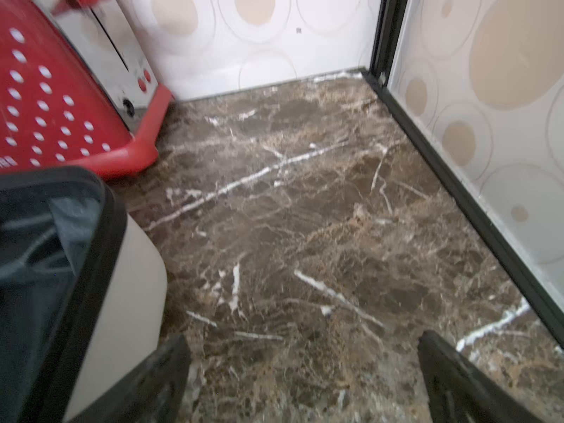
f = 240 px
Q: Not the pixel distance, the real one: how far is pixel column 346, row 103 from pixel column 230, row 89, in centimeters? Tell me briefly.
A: 20.9 cm or so.
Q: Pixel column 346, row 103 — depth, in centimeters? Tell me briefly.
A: About 34.3 cm.
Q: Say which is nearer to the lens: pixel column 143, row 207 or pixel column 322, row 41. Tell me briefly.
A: Pixel column 143, row 207, I think.
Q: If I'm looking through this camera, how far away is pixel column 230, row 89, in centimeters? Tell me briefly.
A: 42.5 cm, roughly.
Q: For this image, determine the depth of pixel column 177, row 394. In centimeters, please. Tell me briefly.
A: Looks like 9.0 cm.
